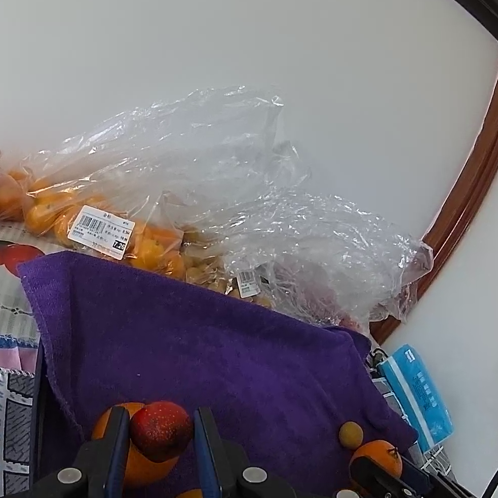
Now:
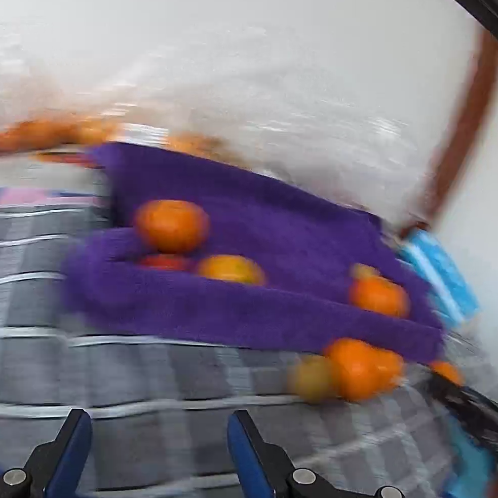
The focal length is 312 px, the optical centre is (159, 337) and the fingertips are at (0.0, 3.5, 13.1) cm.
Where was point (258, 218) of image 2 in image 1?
[233, 360]
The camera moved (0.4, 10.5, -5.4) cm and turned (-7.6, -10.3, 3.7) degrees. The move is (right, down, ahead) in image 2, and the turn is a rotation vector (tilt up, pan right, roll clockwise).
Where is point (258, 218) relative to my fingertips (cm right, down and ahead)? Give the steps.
In image 1: (233, 360)
Lens distortion: too large to triangulate
Depth: about 28.9 cm
Right of the camera: about 10.0 cm
Down from the camera: about -12.1 cm
Offset = (right, down, depth) - fingertips = (10.0, -12.1, 28.9) - (0.0, 3.5, 13.1) = (10.0, -15.6, 15.8) cm
Between the fingers? no
